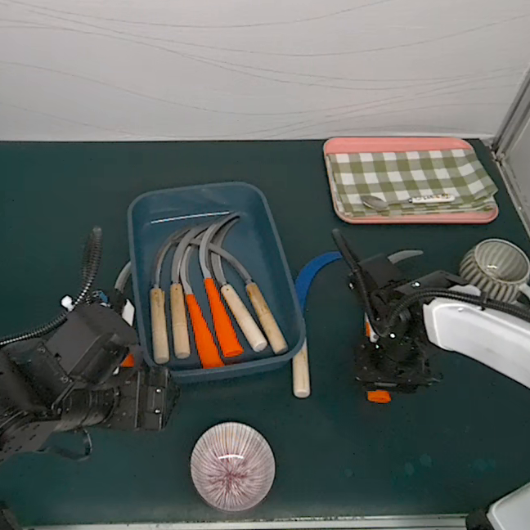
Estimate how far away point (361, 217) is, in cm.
111.6
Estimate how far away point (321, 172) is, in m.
1.20
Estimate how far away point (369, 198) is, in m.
1.14
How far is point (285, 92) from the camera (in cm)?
117.4
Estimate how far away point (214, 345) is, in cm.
93.1
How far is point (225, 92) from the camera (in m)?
1.17
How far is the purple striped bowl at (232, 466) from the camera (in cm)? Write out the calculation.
Actual size ≈ 11.3 cm
Endpoints: (201, 496), (263, 435)
Size in pixels = √((263 - 201)² + (496 - 435)²) = 87 px
Focal length ≈ 600 px
Distance from the camera = focal length · actual size / size in pixels = 600 · 11.3 / 87 = 77.9 cm
